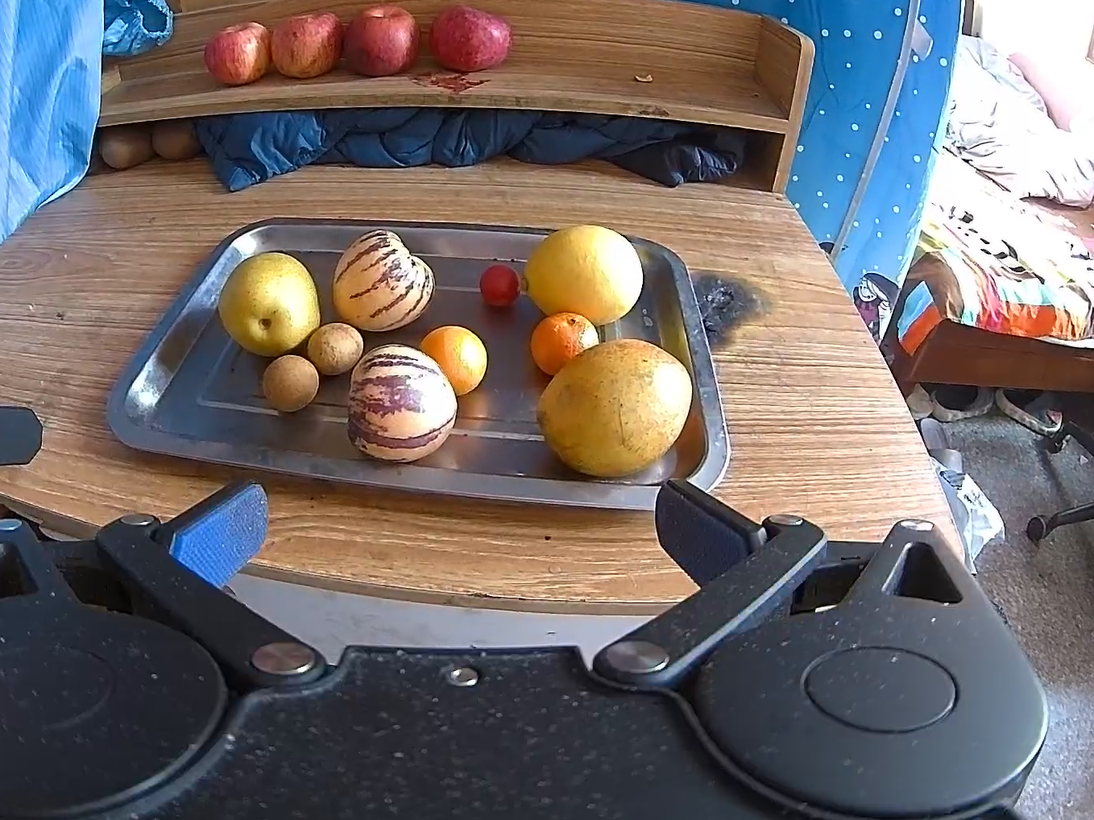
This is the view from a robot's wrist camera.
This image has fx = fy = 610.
[request] If every pixel's y is replaced by the image height minus y, which side of the lemon does the yellow pear land on, right or left?
[reply] Left.
[request] Reading the image from left to right, which do you come to first, the yellow pear or the lemon?
[reply] The yellow pear.
